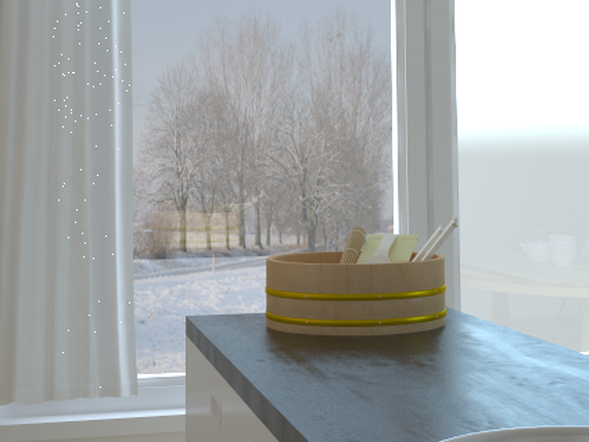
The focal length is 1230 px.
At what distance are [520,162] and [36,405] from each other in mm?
1724

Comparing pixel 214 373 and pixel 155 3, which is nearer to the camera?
pixel 214 373

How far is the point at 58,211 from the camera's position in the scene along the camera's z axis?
11.9 ft

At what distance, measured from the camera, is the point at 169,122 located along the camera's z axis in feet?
12.8

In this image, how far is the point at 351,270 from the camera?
95.7 inches

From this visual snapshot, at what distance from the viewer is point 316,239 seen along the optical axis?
400 cm

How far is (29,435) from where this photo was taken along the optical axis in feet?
12.2

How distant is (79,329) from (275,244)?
681 mm

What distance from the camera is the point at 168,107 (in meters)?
3.89

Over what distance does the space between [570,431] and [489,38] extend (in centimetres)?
270

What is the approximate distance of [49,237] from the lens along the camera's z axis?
364 centimetres

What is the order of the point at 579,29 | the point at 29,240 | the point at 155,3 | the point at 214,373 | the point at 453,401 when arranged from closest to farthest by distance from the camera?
the point at 453,401, the point at 214,373, the point at 29,240, the point at 155,3, the point at 579,29

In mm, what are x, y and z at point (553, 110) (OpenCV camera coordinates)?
(885, -375, 4148)

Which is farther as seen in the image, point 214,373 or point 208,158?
point 208,158

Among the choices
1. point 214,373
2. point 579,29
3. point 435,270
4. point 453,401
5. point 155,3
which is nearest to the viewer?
point 453,401

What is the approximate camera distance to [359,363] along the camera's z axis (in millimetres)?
2101

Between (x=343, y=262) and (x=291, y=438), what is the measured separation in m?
1.09

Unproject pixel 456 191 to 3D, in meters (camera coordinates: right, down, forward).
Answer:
(0.54, -0.10, 4.07)

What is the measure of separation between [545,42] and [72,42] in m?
1.60

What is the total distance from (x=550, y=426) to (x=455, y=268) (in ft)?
8.22

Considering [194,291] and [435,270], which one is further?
[194,291]

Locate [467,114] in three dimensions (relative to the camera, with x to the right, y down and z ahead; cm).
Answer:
(58, -35, 408)

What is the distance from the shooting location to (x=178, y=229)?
3.91 meters
